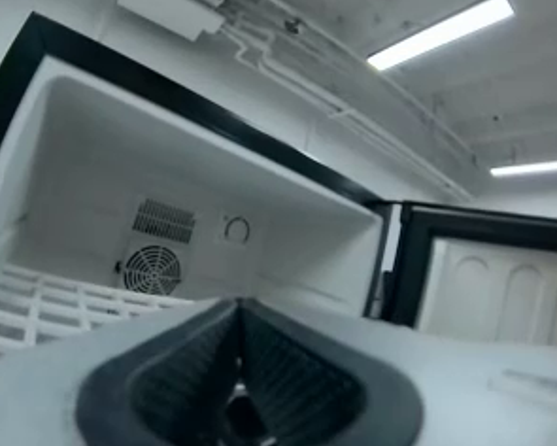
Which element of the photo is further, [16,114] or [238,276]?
[238,276]

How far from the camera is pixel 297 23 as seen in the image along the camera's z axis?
6.311 feet

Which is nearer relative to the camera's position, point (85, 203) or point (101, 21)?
point (85, 203)

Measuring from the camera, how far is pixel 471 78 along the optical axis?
121.98 inches

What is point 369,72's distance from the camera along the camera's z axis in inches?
126.54

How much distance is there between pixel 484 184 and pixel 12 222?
7028mm

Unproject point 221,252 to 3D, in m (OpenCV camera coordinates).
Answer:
(-0.087, 0.047, 0.443)

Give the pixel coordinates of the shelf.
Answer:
(53, 303)

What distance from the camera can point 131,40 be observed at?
207.8cm

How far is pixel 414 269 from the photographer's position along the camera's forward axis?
0.314m

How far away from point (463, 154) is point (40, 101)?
5781mm

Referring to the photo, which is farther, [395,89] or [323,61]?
[395,89]

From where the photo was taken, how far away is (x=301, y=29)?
1.980 meters

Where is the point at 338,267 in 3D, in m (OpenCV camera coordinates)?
(0.078, 0.057, 0.376)

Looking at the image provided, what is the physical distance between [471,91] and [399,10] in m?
1.776

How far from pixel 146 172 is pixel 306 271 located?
258 millimetres

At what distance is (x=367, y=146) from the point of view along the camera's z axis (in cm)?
390.3

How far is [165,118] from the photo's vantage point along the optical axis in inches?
6.49
